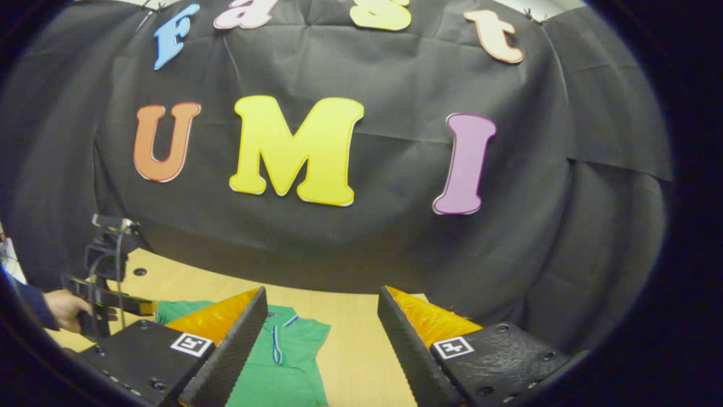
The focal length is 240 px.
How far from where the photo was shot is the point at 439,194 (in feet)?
1.928

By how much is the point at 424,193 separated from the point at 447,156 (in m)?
0.124

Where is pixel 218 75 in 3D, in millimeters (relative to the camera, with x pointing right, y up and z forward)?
(-421, 445, 494)

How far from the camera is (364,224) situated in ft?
2.012

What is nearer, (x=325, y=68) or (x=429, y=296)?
(x=325, y=68)

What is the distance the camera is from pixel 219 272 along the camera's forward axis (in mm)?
654

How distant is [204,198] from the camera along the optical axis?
0.570 m

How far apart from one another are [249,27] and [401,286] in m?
1.113

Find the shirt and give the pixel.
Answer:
(281,371)

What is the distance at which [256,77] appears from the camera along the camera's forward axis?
511 mm

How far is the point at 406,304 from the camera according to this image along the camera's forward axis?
0.123 m

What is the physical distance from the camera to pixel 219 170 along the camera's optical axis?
560mm

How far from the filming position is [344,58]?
51.6 centimetres

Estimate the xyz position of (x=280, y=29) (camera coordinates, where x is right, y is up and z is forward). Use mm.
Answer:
(-220, 606, 474)

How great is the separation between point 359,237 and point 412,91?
47.7 centimetres

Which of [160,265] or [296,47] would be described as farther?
[160,265]

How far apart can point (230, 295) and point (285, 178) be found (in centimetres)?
44.9

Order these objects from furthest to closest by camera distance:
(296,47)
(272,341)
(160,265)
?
(160,265) > (296,47) > (272,341)
